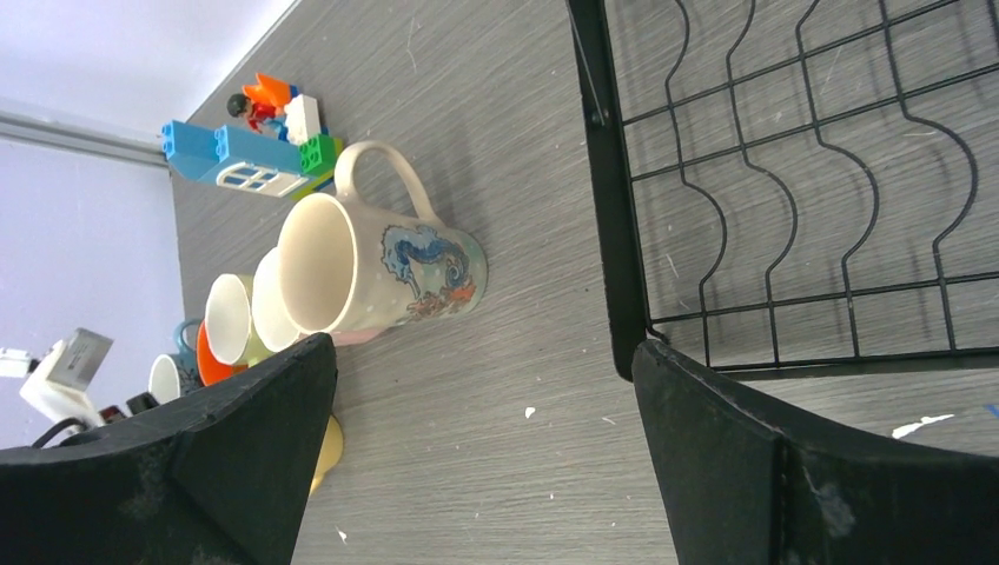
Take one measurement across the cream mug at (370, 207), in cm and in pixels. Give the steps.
Physical size ≈ 12.5 cm
Edge pixels: (359, 142), (391, 325)
Size in the image = sqrt((391 - 359)^2 + (325 - 142)^2) = 186 px
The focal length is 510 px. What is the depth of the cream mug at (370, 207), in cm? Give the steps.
Depth = focal length * physical size / size in the image = 510 * 12.5 / 186 = 34.3 cm
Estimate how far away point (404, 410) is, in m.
0.473
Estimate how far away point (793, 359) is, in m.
0.284
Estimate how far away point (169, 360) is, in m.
0.554
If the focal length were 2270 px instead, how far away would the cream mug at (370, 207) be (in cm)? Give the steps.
Depth = focal length * physical size / size in the image = 2270 * 12.5 / 186 = 152.6 cm
